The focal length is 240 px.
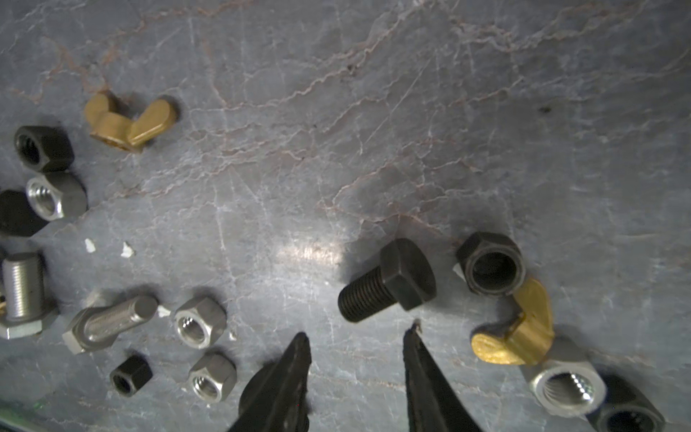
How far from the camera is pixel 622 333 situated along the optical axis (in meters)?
0.10

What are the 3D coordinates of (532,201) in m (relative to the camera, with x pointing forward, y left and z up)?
(0.092, -0.067, 0.002)

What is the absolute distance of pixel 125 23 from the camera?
0.362 feet

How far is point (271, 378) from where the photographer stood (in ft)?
0.23

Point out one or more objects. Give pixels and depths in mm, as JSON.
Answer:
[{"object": "black bolt", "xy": [387, 280], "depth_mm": 87}, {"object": "grey tabletop", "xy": [373, 112], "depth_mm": 96}, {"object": "brass wing nut", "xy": [520, 329], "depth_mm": 94}, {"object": "black nut", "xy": [490, 263], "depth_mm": 99}, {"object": "silver nut", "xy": [567, 388], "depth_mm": 98}]

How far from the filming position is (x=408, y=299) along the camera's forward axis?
8.7 cm

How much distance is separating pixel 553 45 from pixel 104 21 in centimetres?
18.5

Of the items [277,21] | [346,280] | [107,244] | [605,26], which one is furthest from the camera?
[107,244]

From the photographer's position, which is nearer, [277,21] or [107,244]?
[277,21]

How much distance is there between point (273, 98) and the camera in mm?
104

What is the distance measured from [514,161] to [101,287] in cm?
24.7

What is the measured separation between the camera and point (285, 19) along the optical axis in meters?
0.10

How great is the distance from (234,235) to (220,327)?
0.05 m

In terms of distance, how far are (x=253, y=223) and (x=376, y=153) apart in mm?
69

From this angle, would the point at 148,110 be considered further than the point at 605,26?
Yes

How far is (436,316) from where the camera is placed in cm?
11.3

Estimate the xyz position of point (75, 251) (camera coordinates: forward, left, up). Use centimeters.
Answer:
(15.9, 18.2, -2.7)

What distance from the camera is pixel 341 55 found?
94mm
